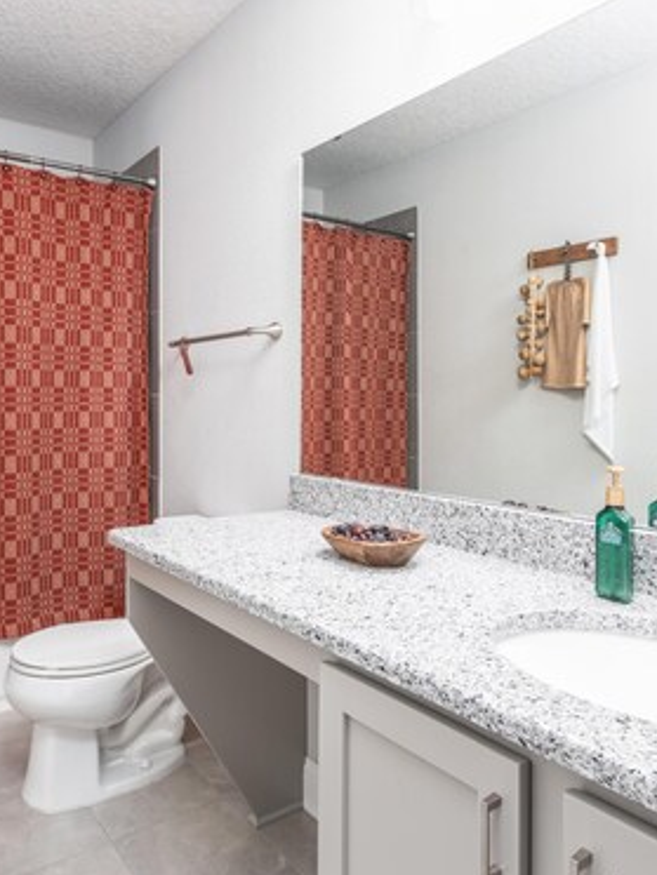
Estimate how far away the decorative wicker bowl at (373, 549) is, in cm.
123.0
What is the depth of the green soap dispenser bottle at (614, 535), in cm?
104.5
